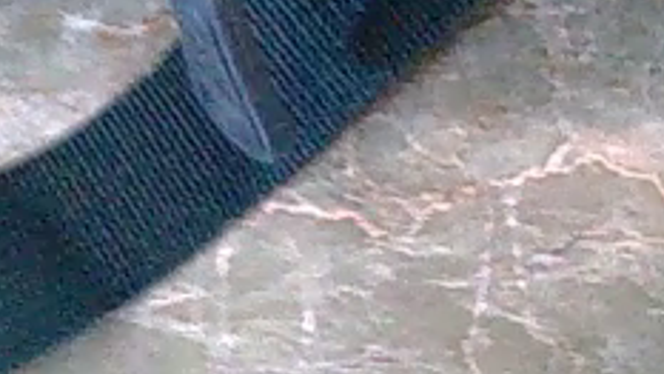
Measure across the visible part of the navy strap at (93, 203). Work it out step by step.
Real size ~ 2.3 cm
Opposite edges: (56, 146), (148, 287)
Size in pixels = sqrt((148 - 56)**2 + (287 - 146)**2) = 168 px
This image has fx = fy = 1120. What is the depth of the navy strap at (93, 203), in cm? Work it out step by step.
Distance = focal length * real size / size in pixels = 1120 * 2.3 / 168 = 15.3 cm
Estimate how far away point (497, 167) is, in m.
0.14
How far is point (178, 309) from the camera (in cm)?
14.4
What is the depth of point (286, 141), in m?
0.14
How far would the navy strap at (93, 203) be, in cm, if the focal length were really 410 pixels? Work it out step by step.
Distance = focal length * real size / size in pixels = 410 * 2.3 / 168 = 5.6 cm
